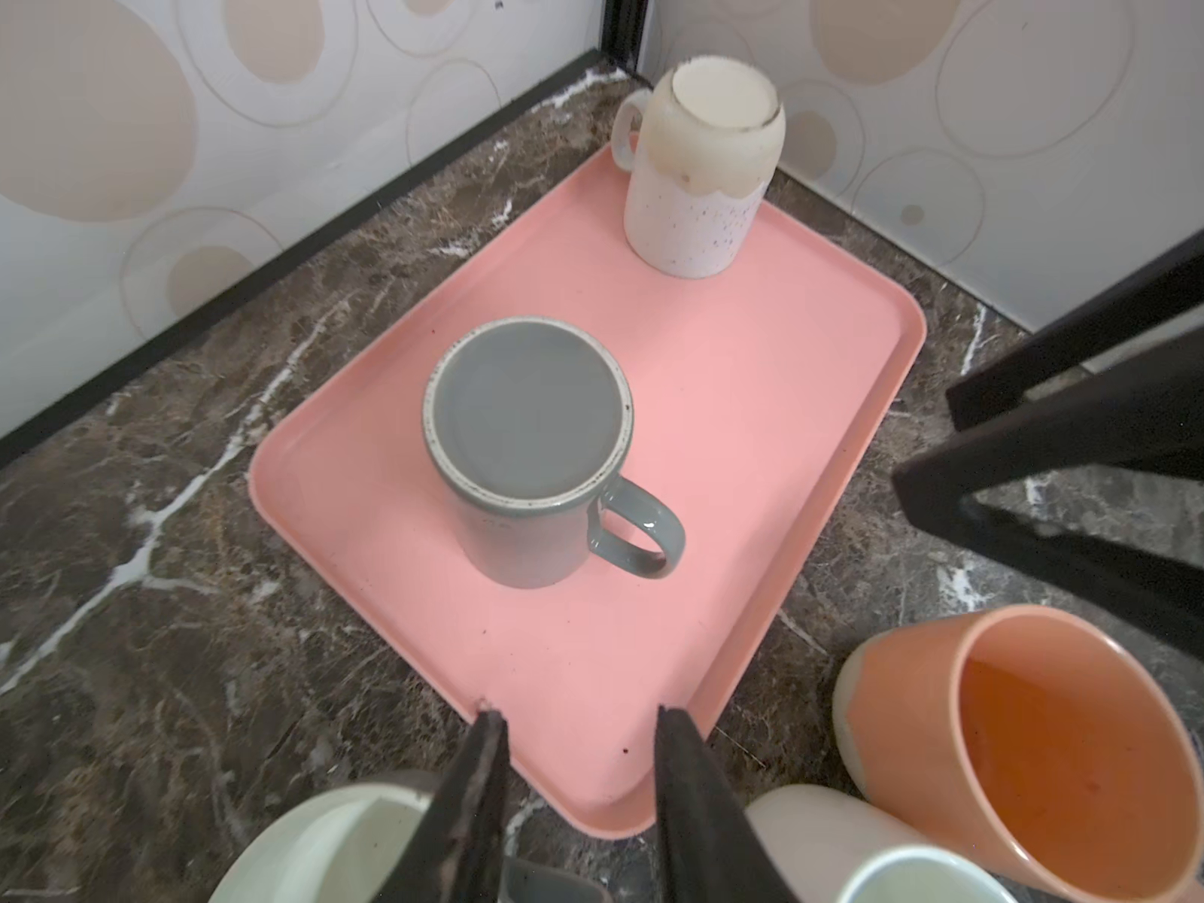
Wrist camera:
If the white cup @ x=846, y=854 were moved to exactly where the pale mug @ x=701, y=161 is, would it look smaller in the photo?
yes
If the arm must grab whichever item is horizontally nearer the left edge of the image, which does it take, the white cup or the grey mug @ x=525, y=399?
the grey mug
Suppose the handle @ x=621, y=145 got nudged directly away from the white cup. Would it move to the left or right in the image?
left
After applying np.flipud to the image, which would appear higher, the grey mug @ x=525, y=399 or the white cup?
the white cup
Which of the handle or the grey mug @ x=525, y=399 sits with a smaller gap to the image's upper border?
the handle
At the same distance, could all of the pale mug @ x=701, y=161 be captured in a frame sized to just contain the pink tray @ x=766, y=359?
yes
